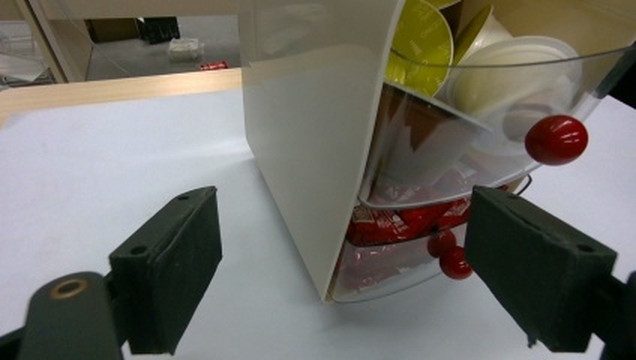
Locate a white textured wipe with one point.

I don't see any white textured wipe in this image.

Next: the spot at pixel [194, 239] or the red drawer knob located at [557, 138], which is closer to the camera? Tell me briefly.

That would be the spot at pixel [194, 239].

